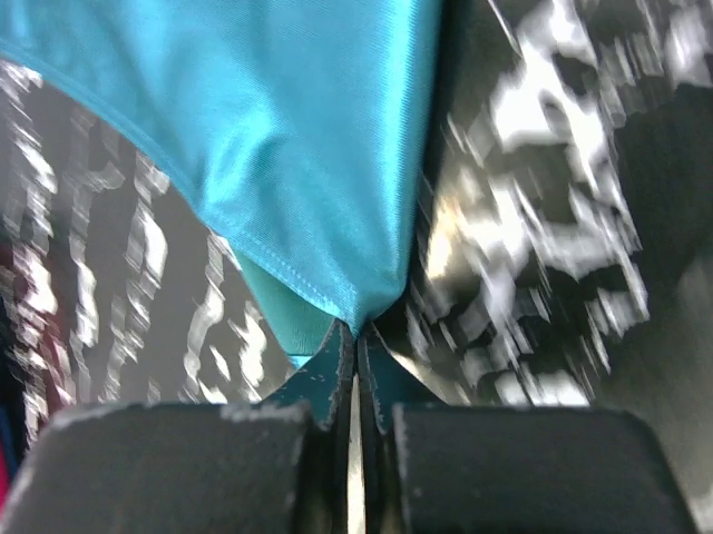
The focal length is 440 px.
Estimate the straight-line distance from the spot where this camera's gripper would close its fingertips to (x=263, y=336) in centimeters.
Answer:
4.8

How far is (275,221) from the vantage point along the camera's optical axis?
0.460 ft

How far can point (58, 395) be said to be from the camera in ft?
0.966

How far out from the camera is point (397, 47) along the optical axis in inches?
4.42

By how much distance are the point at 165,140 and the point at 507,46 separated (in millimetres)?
130

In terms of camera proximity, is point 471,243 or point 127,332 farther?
point 127,332

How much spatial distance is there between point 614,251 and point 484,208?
0.113 feet

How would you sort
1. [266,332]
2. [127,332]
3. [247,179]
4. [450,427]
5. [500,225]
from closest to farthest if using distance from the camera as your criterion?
[450,427] → [500,225] → [247,179] → [266,332] → [127,332]

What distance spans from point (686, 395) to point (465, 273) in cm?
6.2

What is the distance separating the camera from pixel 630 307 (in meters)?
0.108

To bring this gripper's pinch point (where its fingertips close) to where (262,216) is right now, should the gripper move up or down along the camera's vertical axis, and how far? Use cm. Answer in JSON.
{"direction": "up", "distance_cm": 3.8}

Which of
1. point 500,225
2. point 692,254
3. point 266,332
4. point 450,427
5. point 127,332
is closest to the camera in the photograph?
point 450,427

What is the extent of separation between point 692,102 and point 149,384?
0.250 metres

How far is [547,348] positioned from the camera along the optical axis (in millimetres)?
121

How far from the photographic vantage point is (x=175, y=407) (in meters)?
0.035

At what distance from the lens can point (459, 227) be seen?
4.99 inches

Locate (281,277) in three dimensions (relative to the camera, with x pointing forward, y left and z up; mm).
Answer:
(139, 25, -2)

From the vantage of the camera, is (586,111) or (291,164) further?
(291,164)

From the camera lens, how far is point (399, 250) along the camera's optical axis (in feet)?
0.415

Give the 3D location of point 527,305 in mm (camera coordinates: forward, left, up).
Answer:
(121, -46, -9)

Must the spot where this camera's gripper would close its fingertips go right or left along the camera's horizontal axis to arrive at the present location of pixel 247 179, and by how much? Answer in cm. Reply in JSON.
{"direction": "left", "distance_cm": 3.6}

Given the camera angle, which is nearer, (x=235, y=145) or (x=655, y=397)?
(x=655, y=397)

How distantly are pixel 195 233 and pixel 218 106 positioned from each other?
0.187 ft

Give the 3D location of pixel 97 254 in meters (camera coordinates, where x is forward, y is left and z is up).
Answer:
(0.231, 0.141, 0.009)

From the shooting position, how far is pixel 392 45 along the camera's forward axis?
11.3 centimetres

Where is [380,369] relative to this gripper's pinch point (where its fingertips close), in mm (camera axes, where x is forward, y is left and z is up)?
(-53, -6, -2)

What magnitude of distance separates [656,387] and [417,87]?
99mm
